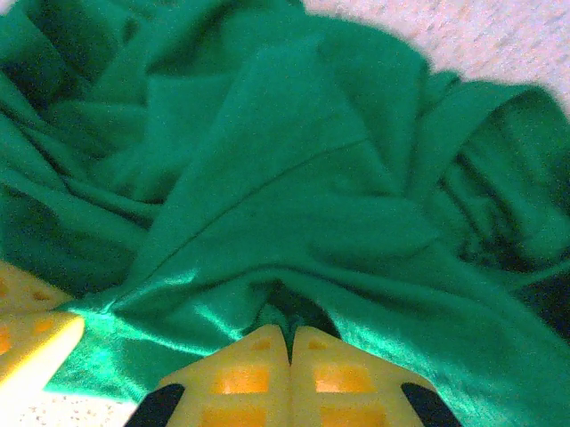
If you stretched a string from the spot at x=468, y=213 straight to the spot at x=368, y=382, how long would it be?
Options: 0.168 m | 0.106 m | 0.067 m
0.106 m
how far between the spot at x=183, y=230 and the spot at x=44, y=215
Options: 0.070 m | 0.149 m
0.070 m
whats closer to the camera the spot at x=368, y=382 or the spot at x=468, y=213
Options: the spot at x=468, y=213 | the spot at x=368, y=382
the spot at x=368, y=382
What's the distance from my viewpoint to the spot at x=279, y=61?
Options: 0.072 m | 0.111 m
0.111 m
